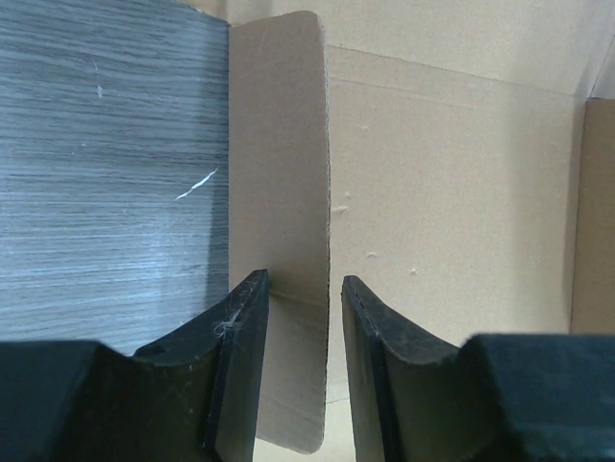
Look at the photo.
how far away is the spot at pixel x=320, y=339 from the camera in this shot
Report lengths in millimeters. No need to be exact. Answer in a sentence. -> The camera is 147 mm from the spot at pixel x=320, y=339.
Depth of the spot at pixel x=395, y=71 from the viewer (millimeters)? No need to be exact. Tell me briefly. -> 197 mm from the camera.
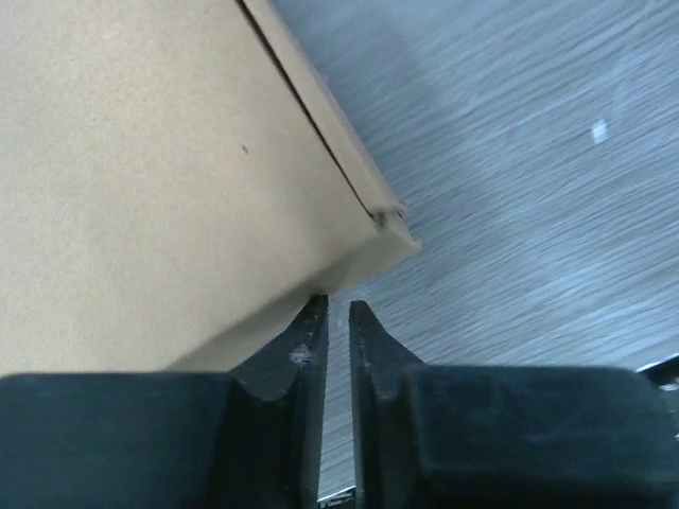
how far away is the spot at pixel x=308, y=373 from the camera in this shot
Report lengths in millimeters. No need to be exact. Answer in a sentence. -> The camera is 93 mm from the spot at pixel x=308, y=373.
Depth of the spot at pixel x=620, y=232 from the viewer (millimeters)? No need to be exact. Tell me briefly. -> 170 mm from the camera.
